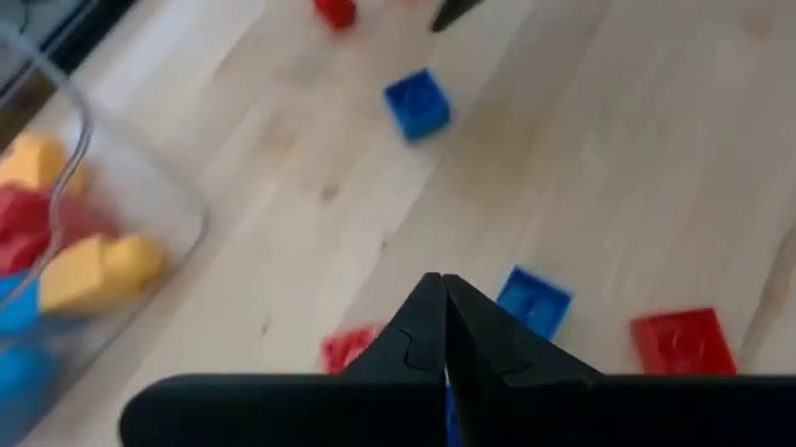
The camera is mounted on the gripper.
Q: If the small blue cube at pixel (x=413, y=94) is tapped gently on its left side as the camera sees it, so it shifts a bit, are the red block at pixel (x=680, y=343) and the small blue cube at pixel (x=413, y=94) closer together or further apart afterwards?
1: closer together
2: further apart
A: 1
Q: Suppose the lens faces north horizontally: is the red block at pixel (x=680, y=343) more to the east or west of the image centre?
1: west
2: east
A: 2
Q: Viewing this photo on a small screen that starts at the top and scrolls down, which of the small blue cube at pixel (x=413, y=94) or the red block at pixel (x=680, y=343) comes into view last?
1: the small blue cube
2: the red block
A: 2
